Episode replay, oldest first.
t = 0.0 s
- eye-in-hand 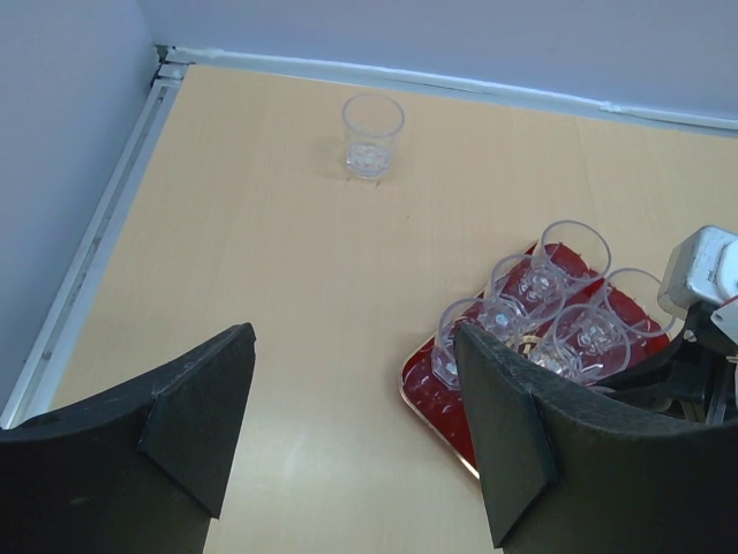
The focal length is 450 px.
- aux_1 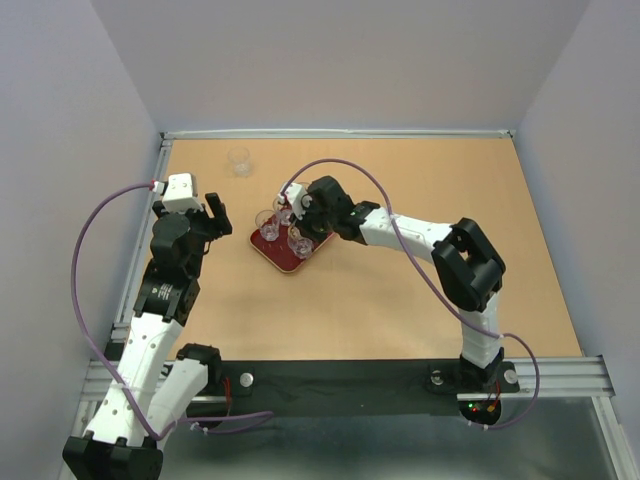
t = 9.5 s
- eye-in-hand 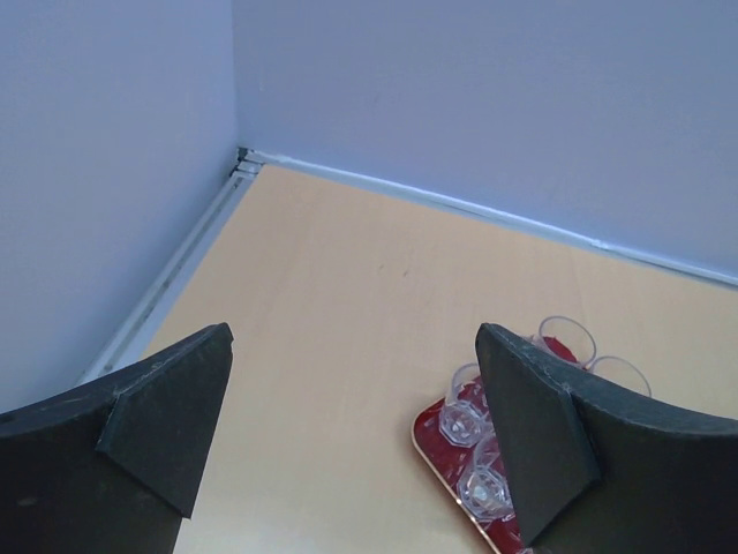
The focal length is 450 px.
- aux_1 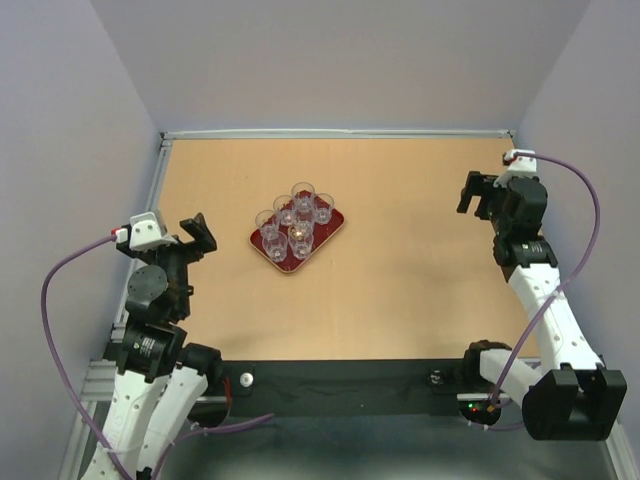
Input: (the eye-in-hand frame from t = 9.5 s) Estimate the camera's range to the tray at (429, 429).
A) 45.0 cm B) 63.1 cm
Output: A
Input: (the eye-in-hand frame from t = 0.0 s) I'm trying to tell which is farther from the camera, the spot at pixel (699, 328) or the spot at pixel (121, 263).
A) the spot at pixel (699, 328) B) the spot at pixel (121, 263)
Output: B
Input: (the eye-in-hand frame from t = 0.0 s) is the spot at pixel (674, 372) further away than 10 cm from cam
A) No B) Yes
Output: B
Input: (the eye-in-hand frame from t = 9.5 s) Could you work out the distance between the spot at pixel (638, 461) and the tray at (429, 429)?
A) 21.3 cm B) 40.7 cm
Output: B
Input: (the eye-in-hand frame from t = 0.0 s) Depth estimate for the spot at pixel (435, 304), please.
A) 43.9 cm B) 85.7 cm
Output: A
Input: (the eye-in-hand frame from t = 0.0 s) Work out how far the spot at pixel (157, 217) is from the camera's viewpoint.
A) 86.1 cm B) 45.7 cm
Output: B
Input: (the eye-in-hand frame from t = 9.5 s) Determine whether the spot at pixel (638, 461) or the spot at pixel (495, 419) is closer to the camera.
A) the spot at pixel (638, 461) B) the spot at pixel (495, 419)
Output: A
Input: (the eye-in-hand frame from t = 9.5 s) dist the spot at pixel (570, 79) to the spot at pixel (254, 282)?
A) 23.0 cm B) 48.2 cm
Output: B
